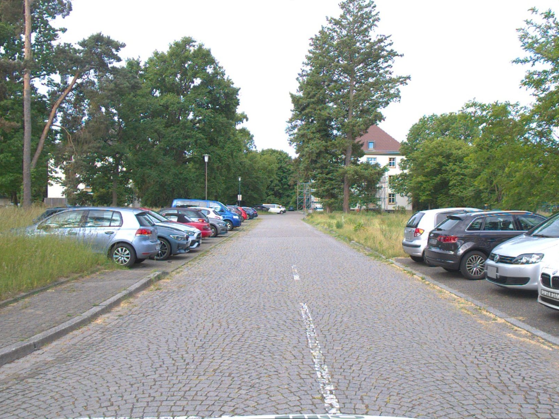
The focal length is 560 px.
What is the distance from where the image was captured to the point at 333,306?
29.7 feet

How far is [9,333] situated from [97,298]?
2.56 meters

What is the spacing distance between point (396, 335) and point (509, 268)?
383cm

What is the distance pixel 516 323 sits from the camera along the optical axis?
821 centimetres

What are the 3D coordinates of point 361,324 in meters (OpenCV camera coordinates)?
(1.09, 1.46, 7.51)

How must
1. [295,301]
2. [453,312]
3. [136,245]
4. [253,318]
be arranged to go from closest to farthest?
[253,318]
[453,312]
[295,301]
[136,245]

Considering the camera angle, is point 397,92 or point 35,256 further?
point 397,92

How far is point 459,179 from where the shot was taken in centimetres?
7698

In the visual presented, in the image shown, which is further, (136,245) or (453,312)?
(136,245)

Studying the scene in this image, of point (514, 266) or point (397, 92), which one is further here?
point (397, 92)

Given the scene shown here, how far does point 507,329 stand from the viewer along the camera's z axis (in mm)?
7806

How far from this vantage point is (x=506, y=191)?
19168mm

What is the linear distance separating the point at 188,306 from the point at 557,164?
12557mm

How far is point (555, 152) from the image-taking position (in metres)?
17.3

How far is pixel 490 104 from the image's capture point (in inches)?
749

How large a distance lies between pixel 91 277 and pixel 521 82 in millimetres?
14076

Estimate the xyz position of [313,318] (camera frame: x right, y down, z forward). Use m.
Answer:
(0.49, 1.46, 7.93)

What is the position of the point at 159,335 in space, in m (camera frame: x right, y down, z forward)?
(-1.51, 1.52, 7.16)

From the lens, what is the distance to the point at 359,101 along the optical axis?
76.5m

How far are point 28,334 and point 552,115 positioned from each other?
615 inches

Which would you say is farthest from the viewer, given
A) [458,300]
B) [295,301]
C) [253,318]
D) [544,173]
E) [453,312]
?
[544,173]

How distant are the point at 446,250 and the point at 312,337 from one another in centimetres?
667

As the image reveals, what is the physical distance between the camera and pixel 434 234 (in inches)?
498
